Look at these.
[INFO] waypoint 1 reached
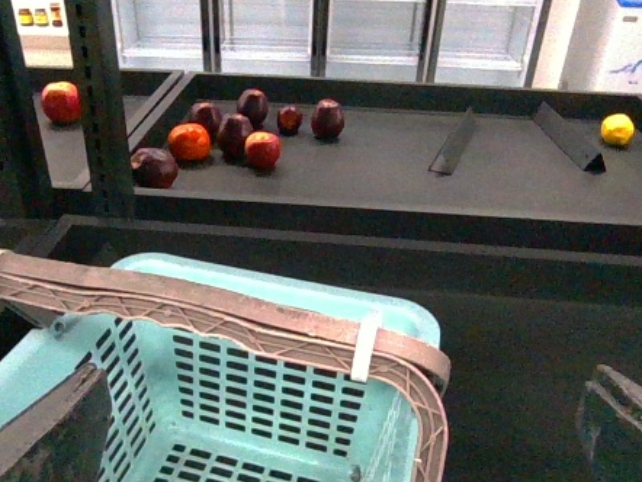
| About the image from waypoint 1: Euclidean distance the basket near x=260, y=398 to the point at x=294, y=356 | 29.8 centimeters. |
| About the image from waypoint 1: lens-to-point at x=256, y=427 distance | 56.6 centimeters. |
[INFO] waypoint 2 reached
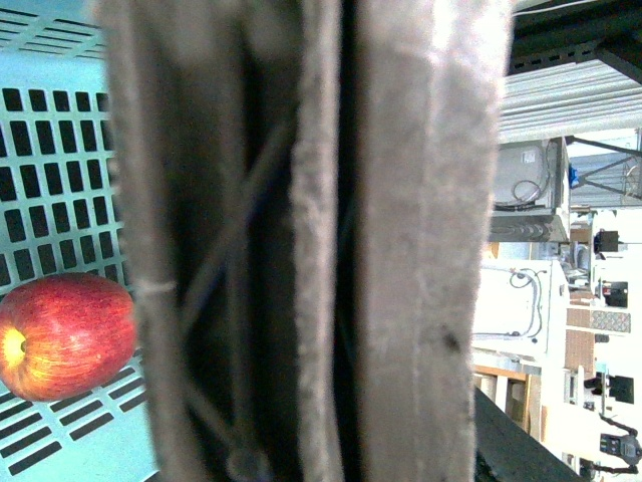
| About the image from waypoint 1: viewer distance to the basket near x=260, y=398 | 55.1 centimeters. |
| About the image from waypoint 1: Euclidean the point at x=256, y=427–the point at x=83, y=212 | 55.6 centimeters. |
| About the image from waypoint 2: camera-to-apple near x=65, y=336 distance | 21.1 centimeters. |
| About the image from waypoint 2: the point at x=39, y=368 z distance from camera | 20.7 centimeters. |
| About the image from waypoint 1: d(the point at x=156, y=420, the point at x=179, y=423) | 2.6 centimeters. |
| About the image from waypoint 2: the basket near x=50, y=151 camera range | 25.9 centimeters. |
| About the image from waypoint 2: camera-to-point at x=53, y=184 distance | 26.4 centimeters. |
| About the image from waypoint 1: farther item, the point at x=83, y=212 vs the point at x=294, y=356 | The point at x=83, y=212. |
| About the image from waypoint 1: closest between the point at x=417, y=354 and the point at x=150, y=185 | The point at x=417, y=354. |
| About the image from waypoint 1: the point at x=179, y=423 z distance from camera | 58.7 centimeters. |
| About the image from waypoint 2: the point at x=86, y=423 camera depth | 25.6 centimeters. |
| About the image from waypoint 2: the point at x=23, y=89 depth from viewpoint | 23.7 centimeters. |
